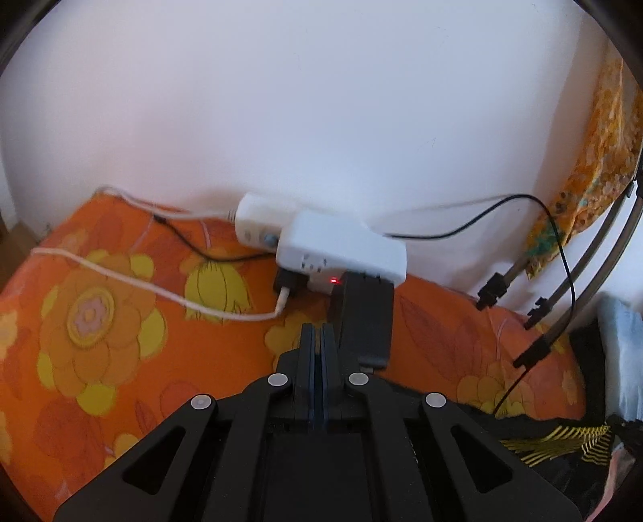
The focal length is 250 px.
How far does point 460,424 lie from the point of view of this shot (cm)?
5.3 cm.

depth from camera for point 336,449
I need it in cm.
12.5 cm.

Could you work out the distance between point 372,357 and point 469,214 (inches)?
6.7 in.

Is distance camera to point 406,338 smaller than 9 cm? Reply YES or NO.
NO.

